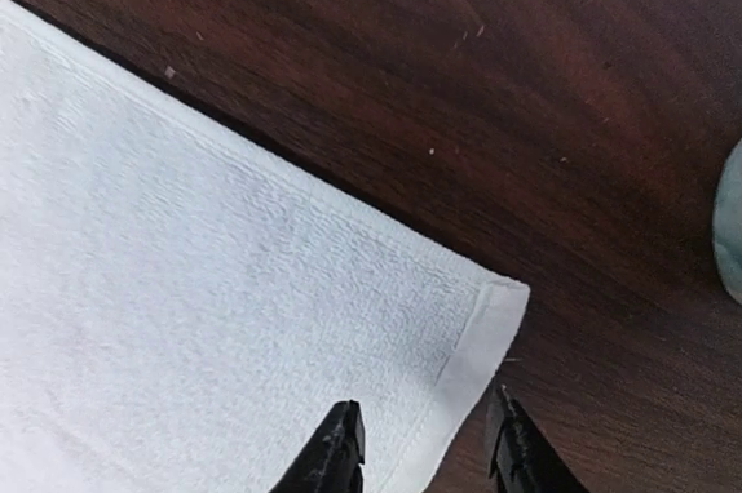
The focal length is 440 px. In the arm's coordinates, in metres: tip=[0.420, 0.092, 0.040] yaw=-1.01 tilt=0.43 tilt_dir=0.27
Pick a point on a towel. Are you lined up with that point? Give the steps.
Towel: at (199, 296)
Where the gripper would land: (414, 375)
Gap right in the image ≈ -0.060 m
Gap up in the image ≈ 0.025 m
Image right, in the arm's axes = (cos(yaw), sin(yaw)) = (cos(-1.01), sin(-1.01)) = (0.532, -0.847)
Image up, in the arm's axes = (-sin(yaw), cos(yaw)) = (0.847, 0.532)
Move = gap right × image right + gap up × image up = -0.060 × (0.532, -0.847) + 0.025 × (0.847, 0.532) = (-0.011, 0.064) m
New position = tip + move = (0.420, 0.092) + (-0.011, 0.064) = (0.409, 0.156) m
Length of the move = √((-0.011)² + 0.064²) = 0.065 m
Lined up (within 0.02 m)? 0.065 ≥ 0.02, so no
